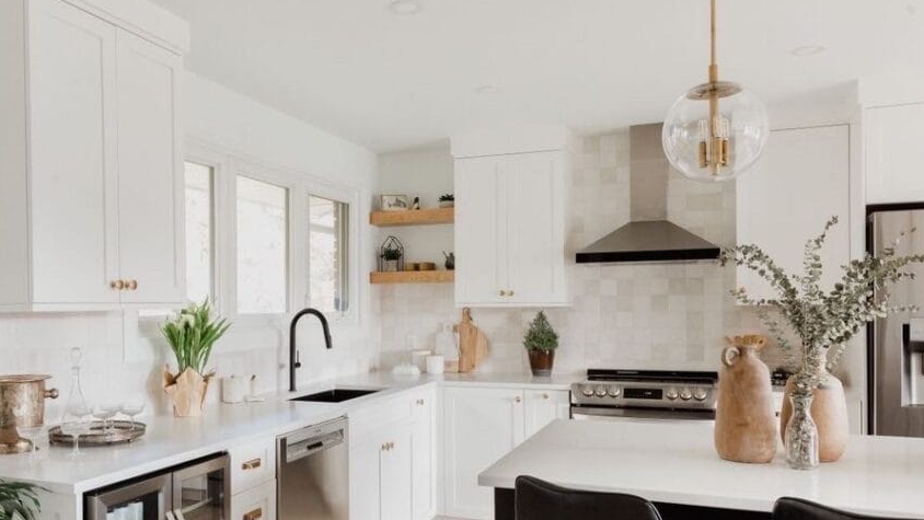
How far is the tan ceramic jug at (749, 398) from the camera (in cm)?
207.4
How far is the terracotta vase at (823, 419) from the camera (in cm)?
206.2
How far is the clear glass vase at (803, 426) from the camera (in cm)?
200.2
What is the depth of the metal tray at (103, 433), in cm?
254.7
